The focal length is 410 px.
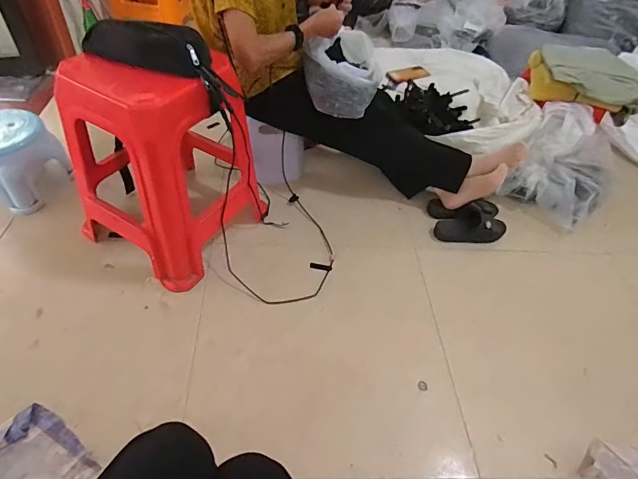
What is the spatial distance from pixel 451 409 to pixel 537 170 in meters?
0.782

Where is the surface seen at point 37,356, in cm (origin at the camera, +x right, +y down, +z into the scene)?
(-62.8, 26.0, 87.0)

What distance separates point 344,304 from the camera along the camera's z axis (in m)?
1.044

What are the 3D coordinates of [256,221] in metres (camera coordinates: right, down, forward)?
(-0.183, -0.054, 1.163)

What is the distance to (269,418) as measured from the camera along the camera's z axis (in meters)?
0.852

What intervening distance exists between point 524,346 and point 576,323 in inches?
6.80

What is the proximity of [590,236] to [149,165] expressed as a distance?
1.241 metres

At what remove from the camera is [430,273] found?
3.692 ft

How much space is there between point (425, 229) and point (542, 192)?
15.30 inches

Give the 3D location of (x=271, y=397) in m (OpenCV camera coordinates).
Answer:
(-0.106, 0.341, 0.881)

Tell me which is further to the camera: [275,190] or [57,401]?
[275,190]

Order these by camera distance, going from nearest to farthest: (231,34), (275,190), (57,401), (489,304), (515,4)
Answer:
(57,401)
(231,34)
(489,304)
(275,190)
(515,4)

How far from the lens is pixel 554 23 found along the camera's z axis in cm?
197.3

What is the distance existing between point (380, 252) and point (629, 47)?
1.579m

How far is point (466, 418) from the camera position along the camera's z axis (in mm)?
892

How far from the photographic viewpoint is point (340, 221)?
122.9cm

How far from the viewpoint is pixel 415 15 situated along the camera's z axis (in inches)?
75.15

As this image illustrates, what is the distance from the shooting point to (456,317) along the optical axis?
104.8 cm

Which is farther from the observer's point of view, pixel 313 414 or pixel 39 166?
pixel 39 166

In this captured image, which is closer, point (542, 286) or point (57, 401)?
point (57, 401)

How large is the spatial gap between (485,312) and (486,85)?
837 mm

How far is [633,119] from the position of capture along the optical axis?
1.674m

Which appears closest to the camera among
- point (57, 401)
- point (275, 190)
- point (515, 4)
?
point (57, 401)
